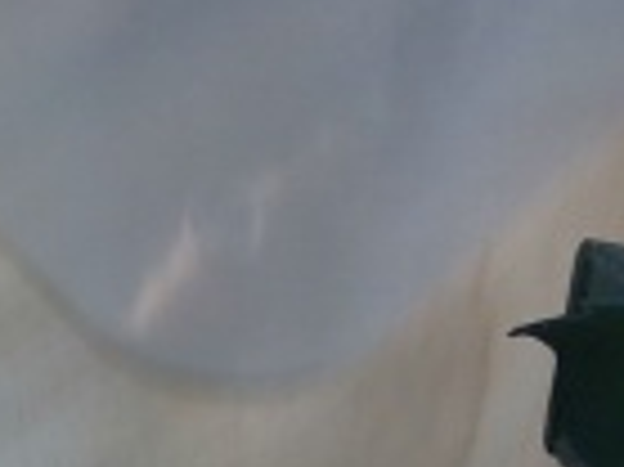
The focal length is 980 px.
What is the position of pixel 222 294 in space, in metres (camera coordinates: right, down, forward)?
(-0.013, 0.009, 0.143)

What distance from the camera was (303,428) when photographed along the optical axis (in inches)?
5.24

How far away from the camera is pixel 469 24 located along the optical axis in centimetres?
18.1

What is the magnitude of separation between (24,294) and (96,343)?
1.4 cm

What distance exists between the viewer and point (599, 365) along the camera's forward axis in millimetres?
101

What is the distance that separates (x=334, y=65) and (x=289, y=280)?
0.044 metres

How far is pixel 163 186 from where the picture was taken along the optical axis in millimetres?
153

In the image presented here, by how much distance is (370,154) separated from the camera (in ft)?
0.529

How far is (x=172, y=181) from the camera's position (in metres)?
0.153

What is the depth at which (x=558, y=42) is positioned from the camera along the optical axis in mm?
181

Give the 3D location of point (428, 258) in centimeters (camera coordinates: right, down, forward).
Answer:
(1.7, 0.4, 15.2)

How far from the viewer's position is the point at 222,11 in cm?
17.7

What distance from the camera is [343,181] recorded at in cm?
15.8

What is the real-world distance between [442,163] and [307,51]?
0.103 ft

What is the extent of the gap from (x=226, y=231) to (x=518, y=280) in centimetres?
4.4

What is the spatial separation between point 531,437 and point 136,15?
97 millimetres

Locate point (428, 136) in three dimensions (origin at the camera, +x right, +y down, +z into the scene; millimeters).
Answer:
(18, -15, 165)
